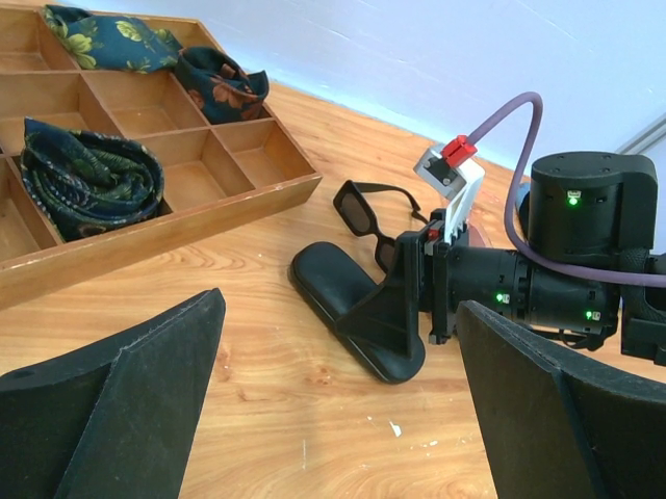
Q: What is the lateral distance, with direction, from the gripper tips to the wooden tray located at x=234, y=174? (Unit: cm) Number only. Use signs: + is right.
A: -10.7
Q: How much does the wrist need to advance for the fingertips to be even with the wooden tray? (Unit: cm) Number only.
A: 23.1
